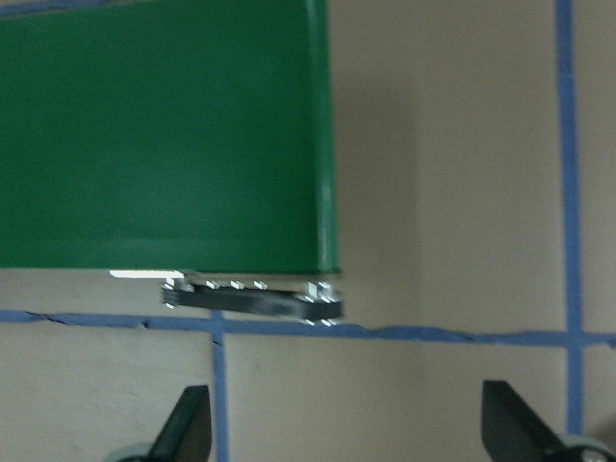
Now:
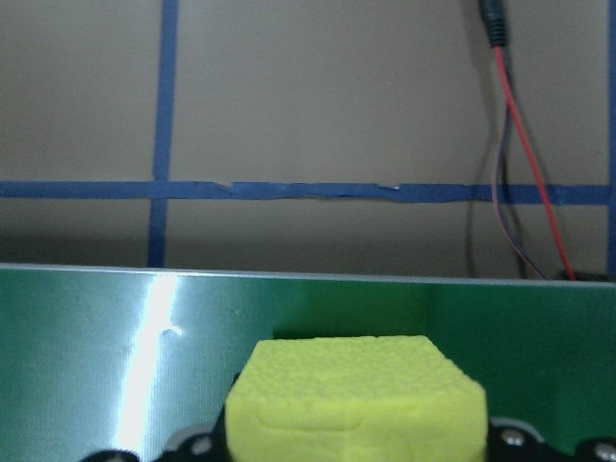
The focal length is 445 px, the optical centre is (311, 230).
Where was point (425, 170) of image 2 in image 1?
out of view
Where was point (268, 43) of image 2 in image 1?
out of view
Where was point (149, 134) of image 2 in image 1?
out of view
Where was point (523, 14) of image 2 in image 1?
out of view
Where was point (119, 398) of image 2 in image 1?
out of view
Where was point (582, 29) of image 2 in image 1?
out of view
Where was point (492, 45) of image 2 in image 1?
out of view
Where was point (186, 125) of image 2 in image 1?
out of view
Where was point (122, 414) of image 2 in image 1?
out of view
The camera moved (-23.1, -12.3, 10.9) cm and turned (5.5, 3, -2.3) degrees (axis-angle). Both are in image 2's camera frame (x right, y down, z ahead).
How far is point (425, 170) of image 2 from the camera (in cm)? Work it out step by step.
Match in image 1: out of view, so can't triangulate
Depth ≈ 23.0 cm
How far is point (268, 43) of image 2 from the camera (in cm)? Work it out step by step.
Match in image 1: out of view, so can't triangulate
Depth ≈ 24.5 cm
